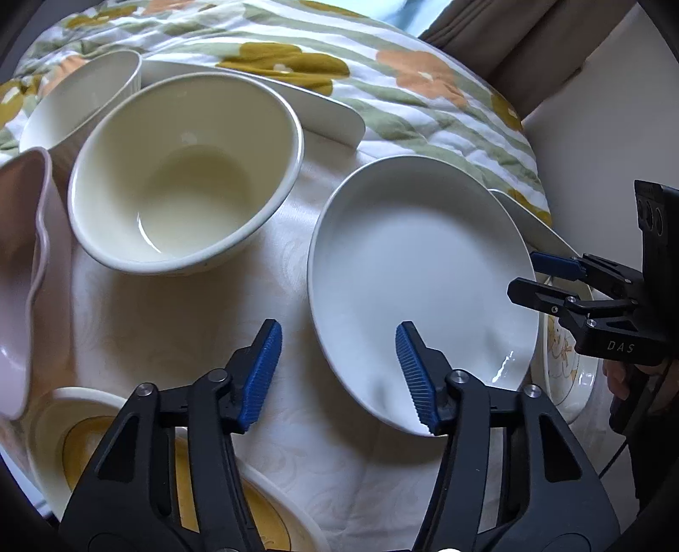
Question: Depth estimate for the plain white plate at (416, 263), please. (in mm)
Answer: Around 166 mm.

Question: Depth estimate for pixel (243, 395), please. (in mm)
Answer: Around 71 mm.

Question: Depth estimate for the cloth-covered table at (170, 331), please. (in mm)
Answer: Around 112 mm.

